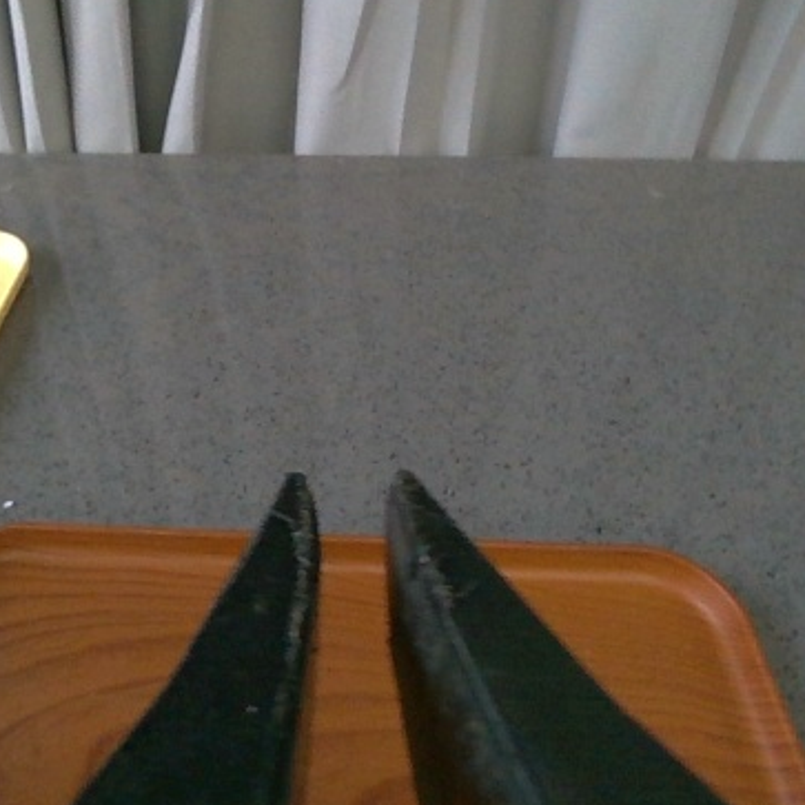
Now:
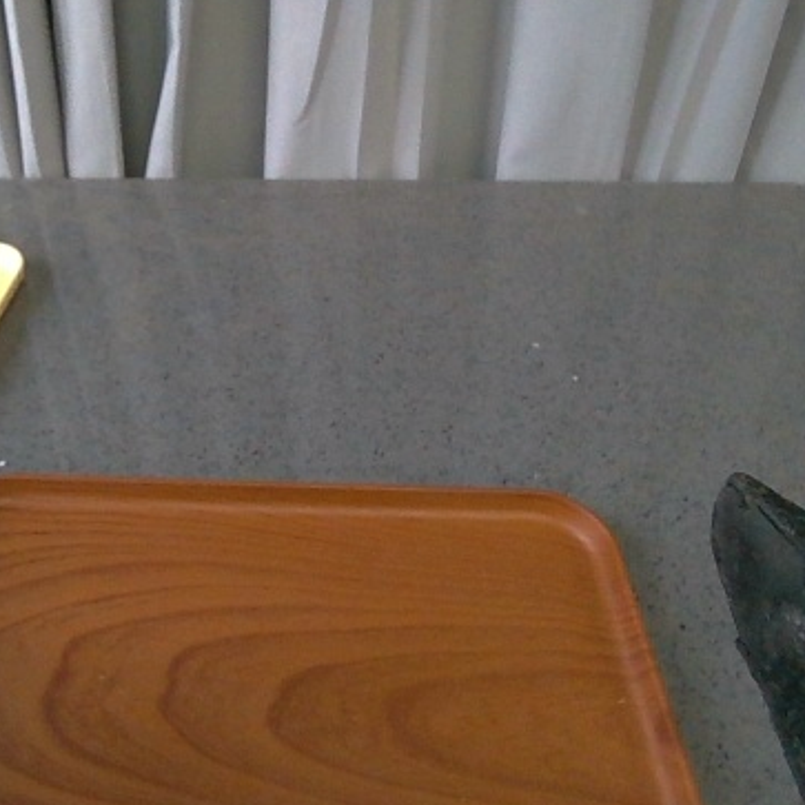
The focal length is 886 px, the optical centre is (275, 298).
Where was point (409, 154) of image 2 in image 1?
[458, 127]
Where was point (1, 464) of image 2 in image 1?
[7, 505]
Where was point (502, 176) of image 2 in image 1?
[561, 152]
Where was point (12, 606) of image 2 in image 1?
[24, 694]
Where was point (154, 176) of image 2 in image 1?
[172, 150]
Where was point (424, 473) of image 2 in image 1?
[505, 518]
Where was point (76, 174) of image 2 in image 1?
[85, 148]
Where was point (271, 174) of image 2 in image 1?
[304, 148]
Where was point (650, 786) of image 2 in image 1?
out of view
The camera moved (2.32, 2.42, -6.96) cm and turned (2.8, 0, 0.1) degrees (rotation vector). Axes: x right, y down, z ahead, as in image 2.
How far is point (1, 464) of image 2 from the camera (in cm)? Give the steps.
In image 1: (7, 505)
Lens distortion: small
With the camera's turn undone = (7, 505) rotated by (-2.8, 0, -0.1) degrees = (4, 552)
Parallax in y = 552 - 464 = 88 px
Pixels from centre = 552 - 298 = 254 px
Depth = (focal length * move down - pixels from centre * move ahead) / parallax = (886 * 2.42 - 254 * (-6.96)) / 88 = (2144.12 - (-1767.84)) / 88 = 3911.96 / 88 = 44.5 cm
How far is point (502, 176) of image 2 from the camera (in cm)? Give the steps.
In image 1: (561, 152)
Lens distortion: small
With the camera's turn undone = (561, 152) rotated by (-2.8, 0, -0.1) degrees = (559, 196)
Parallax in x = 559 - 502 = 57 px
Pixels from centre = 559 - 275 = 284 px
Depth = (focal length * move right - pixels from centre * move ahead) / parallax = (886 * 2.32 - 284 * (-6.96)) / 57 = (2055.52 - (-1976.64)) / 57 = 4032.16 / 57 = 70.7 cm
